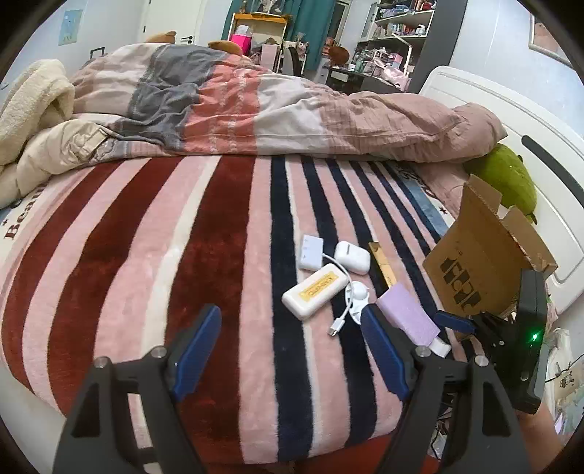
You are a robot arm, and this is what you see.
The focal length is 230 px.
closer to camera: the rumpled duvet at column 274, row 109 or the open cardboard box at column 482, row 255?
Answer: The open cardboard box.
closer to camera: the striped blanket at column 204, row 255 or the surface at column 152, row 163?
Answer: The striped blanket at column 204, row 255.
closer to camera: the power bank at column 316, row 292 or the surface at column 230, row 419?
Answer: The surface at column 230, row 419.
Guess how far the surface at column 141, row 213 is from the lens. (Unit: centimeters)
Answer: About 26.6 centimeters.
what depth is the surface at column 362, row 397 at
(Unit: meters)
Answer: About 0.177 meters.
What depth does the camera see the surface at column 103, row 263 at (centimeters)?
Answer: About 19.8 centimeters.
